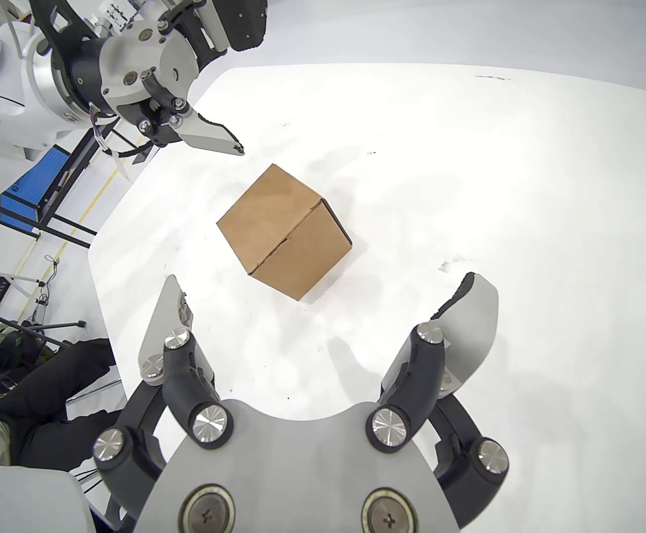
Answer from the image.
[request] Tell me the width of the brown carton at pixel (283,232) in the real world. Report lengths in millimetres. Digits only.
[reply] 107
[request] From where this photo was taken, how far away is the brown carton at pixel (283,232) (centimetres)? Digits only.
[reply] 18.4
